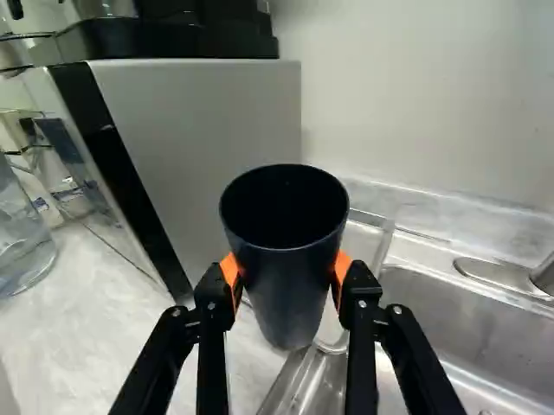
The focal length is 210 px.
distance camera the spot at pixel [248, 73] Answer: 0.289 m
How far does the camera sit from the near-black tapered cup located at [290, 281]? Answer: 0.114 m
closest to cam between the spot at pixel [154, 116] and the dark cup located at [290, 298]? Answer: the dark cup located at [290, 298]
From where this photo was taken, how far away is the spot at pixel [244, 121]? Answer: 0.310 m
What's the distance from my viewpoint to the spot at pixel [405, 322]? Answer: 0.111 m
